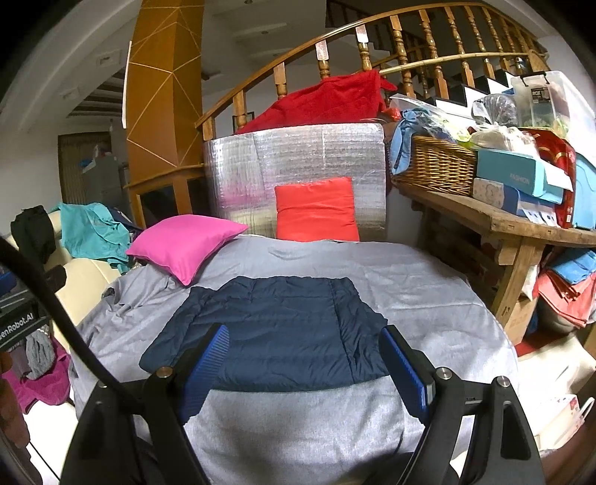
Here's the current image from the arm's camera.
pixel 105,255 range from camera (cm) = 69.2
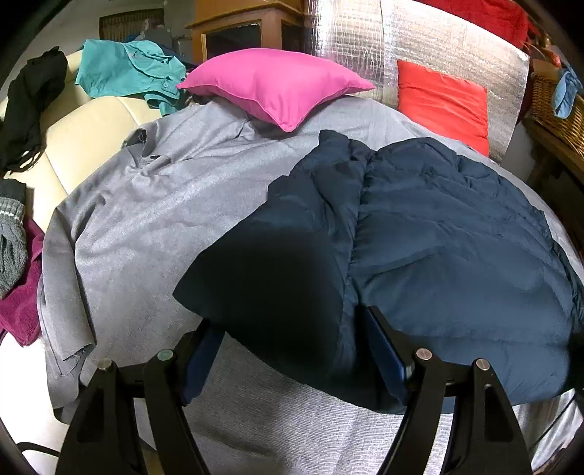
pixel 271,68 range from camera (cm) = 35.8
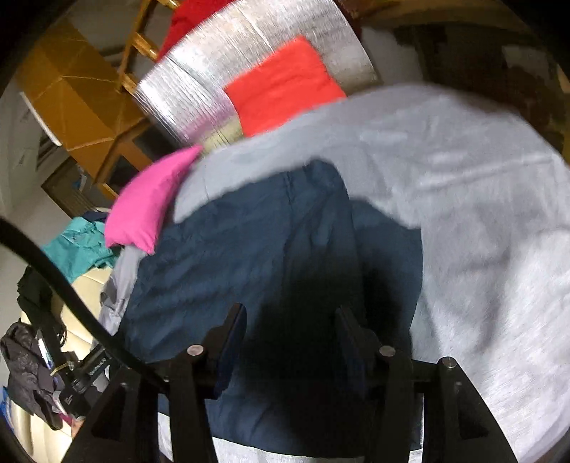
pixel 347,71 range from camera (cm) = 63.8
